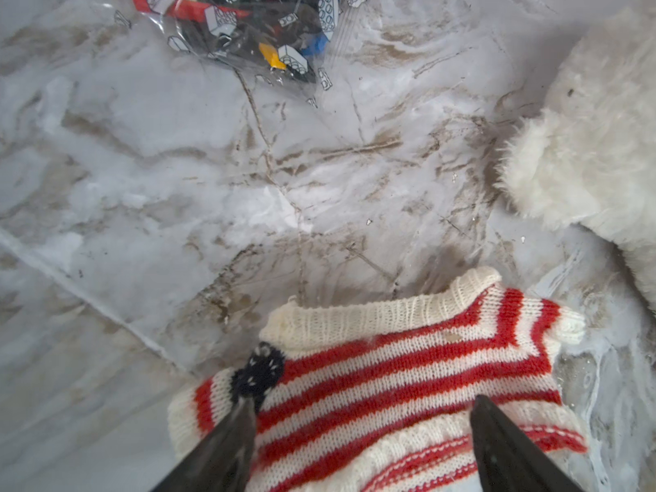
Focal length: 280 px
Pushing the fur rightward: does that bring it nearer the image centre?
no
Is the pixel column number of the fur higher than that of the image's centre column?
yes
